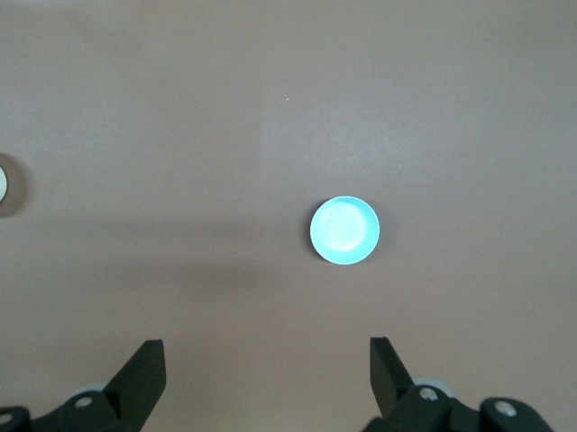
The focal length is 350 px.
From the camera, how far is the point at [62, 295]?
Around 0.670m.

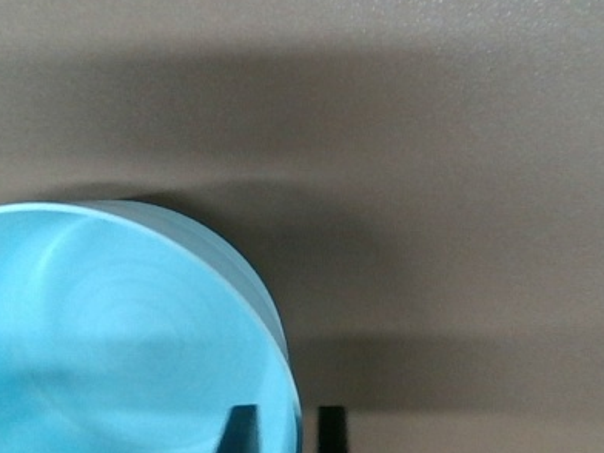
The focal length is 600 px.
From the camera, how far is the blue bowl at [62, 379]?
Around 0.210m.

